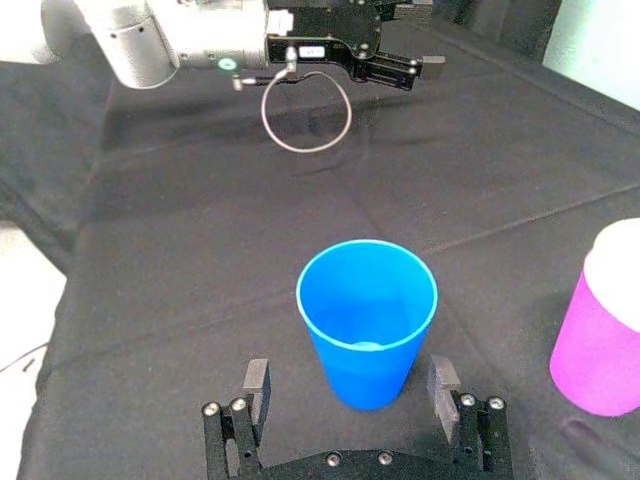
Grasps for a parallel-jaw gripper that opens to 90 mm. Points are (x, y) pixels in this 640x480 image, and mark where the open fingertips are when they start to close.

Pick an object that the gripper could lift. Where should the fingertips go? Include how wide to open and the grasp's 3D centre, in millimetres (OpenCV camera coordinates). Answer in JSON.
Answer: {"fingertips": [[281, 324], [451, 328]], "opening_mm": 85, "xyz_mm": [21, 41, 199]}

